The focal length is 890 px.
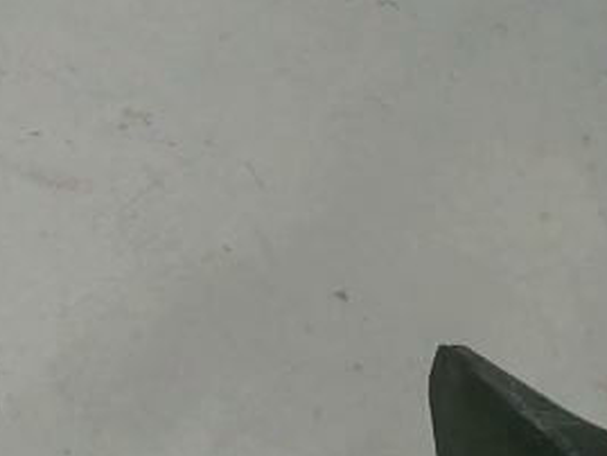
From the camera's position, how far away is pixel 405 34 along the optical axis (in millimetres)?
428

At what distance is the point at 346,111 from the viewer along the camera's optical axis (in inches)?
16.06

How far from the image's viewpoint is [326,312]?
365 millimetres

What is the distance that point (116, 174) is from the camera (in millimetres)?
393

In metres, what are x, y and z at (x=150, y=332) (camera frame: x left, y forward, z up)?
(0.063, 0.360, -0.043)

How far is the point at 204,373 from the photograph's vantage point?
35.3cm

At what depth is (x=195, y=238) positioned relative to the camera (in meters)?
0.38

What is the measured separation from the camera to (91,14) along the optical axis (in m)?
0.43

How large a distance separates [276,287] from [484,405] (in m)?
0.25

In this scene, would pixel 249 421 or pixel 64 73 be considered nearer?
pixel 249 421

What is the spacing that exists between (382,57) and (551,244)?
0.385ft

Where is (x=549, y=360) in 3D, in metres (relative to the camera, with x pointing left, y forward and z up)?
(-0.096, 0.357, -0.052)

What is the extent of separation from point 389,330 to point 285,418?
5.5 centimetres

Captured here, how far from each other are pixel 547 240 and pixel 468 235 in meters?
0.03

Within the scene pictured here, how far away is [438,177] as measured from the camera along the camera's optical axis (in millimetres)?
393

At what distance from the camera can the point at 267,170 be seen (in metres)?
0.39

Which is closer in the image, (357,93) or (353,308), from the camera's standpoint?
(353,308)

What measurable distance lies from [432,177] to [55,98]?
6.97 inches

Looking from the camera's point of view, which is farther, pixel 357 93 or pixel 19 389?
pixel 357 93

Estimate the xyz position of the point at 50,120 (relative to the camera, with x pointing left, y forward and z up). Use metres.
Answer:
(0.117, 0.406, 0.050)

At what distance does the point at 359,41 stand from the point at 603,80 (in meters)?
0.11
